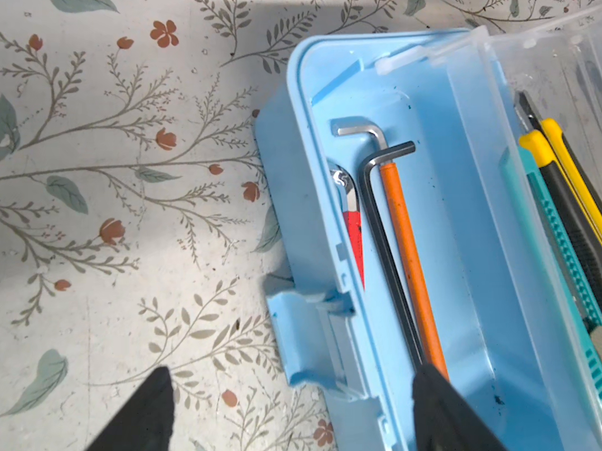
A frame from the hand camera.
State whether the handle near column 390, row 175 appears left or right of the gripper. Reply in plain English.
Compared with the jaws, the handle near column 390, row 175 is off to the right.
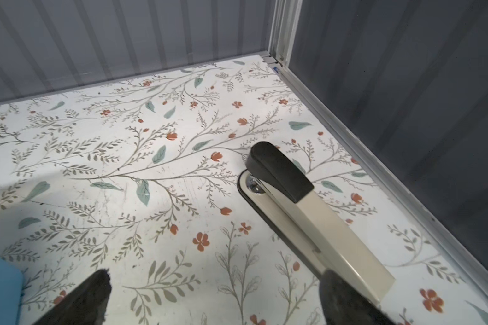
State whether the stapler near column 275, row 187 appears left or right of the gripper. Reply in plain English.
Compared with the jaws, the stapler near column 275, row 187 is off to the right.
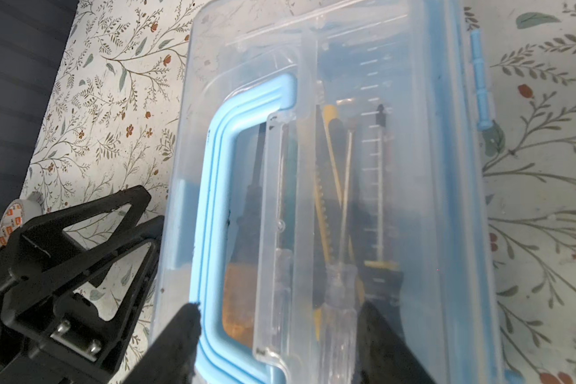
State whether the light-blue U-shaped handle near column 248, row 381 appears left or right of the gripper. Reply in plain English.
Compared with the jaws, the light-blue U-shaped handle near column 248, row 381 is off to the left.
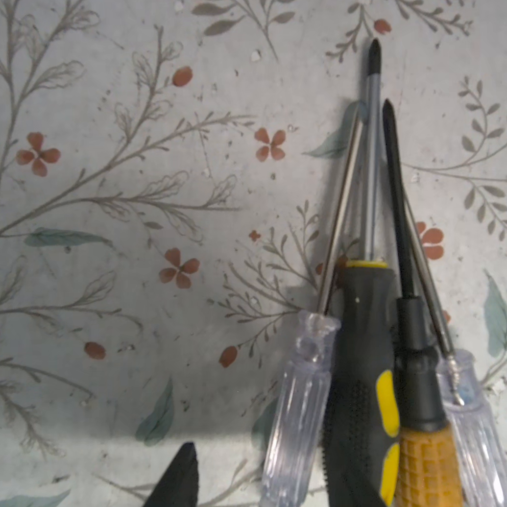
State whether the handle near column 364, row 422 appears left or right of the gripper. Reply in plain English.
Compared with the jaws, the handle near column 364, row 422 is off to the right.
